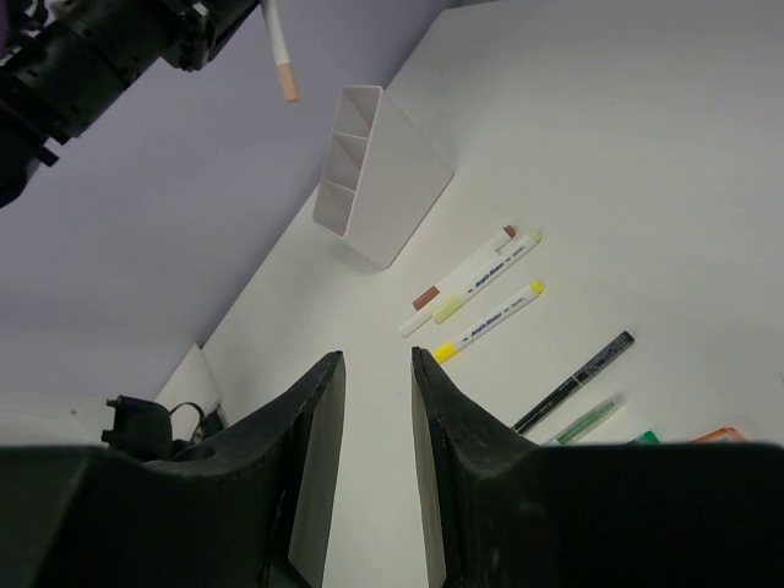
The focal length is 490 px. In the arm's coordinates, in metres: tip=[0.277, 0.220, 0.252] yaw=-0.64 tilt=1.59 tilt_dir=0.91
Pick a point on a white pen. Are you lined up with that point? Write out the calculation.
White pen: pixel (518, 248)
Going straight down, the gripper lands at: (629, 528)
Error right in the picture ≈ -0.016 m
Error up in the picture ≈ 0.239 m
Picture right, in the arm's axes = (cos(yaw), sin(yaw)) = (cos(-0.64), sin(-0.64)) = (0.802, -0.597)
Picture up, in the arm's axes = (-sin(yaw), cos(yaw)) = (0.597, 0.802)
Move = error right * picture right + error up * picture up = -0.016 * (0.802, -0.597) + 0.239 * (0.597, 0.802) = (0.130, 0.201) m
Goal = tip + move = (0.277, 0.220) + (0.130, 0.201) = (0.407, 0.421) m
Distance to move = sqrt(0.130^2 + 0.201^2) = 0.239 m
Lined up (within 0.02 m)? 0.239 >= 0.02, so no
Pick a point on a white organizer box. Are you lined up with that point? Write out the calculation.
White organizer box: pixel (385, 177)
Going straight down, the gripper lands at: (629, 528)
Error right in the picture ≈ -0.109 m
Error up in the picture ≈ 0.347 m
Picture right, in the arm's axes = (cos(yaw), sin(yaw)) = (cos(-0.64), sin(-0.64)) = (0.802, -0.597)
Picture up, in the arm's axes = (-sin(yaw), cos(yaw)) = (0.597, 0.802)
Move = error right * picture right + error up * picture up = -0.109 * (0.802, -0.597) + 0.347 * (0.597, 0.802) = (0.120, 0.343) m
Goal = tip + move = (0.277, 0.220) + (0.120, 0.343) = (0.397, 0.563) m
Distance to move = sqrt(0.120^2 + 0.343^2) = 0.363 m
Lined up (within 0.02 m)? 0.363 >= 0.02, so no
